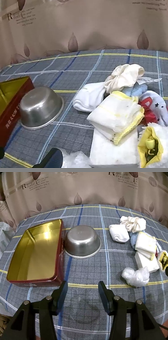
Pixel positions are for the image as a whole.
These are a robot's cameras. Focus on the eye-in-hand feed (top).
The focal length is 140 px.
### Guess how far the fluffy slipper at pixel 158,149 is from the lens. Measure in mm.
123 millimeters.

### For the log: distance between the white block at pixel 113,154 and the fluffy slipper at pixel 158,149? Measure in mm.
67 millimeters.

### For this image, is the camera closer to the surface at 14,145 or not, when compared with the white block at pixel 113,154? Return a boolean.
False

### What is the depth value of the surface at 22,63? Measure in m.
0.710 meters.

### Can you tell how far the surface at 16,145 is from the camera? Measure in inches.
10.2 inches.

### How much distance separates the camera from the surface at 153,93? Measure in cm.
25.1 centimeters.

